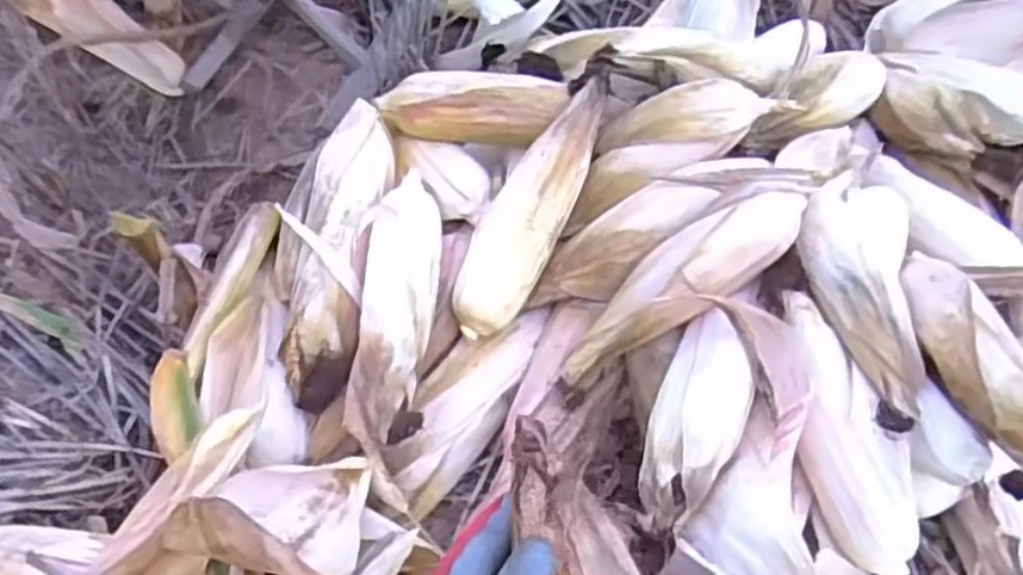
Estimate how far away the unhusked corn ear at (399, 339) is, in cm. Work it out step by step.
Opposite edges: (420, 175), (376, 491)
True span ≈ 25.5 cm
Span in the image = √((420 − 376)² + (491 − 175)²) = 319 px
Focal length ≈ 890 px
Depth = focal length × true span ÷ span in the image = 890 × 25.5 ÷ 319 = 71.1 cm
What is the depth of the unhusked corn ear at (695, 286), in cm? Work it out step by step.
Opposite edges: (564, 365), (801, 218)
True span ≈ 21.2 cm
Span in the image = √((801 − 564)² + (365 − 218)²) = 279 px
Depth = focal length × true span ÷ span in the image = 890 × 21.2 ÷ 279 = 67.6 cm
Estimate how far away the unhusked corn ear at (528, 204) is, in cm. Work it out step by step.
Opposite edges: (603, 68), (468, 337)
True span ≈ 25.3 cm
Span in the image = √((603 − 468)² + (337 − 68)²) = 301 px
Depth = focal length × true span ÷ span in the image = 890 × 25.3 ÷ 301 = 74.8 cm
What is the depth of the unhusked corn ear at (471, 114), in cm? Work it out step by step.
Opposite edges: (374, 99), (560, 112)
True span ≈ 16.5 cm
Span in the image = √((560 − 374)² + (112 − 99)²) = 186 px
Depth = focal length × true span ÷ span in the image = 890 × 16.5 ÷ 186 = 79.0 cm
